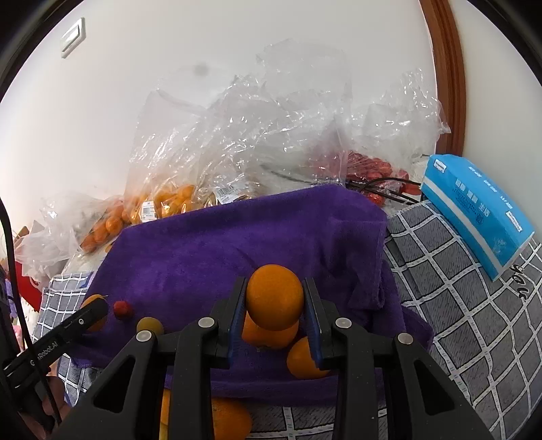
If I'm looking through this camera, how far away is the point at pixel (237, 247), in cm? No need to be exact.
About 24cm

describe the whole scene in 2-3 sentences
A purple container with some round fruit in it sits on a checked cloth, and two black gripper fingers reach in from the bottom around an orange fruit. Clear plastic bags holding orange and red items are behind it against a pale wall. A blue box lies on the cloth to the right.

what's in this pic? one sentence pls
A black gripper is at an orange round fruit in front of a purple container, with clear plastic bags of produce behind it.

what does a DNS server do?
It translates domain names into IP addresses.

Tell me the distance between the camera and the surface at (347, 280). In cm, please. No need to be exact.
About 17cm

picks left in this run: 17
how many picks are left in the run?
There are 17 picks left.

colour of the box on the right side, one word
Blue

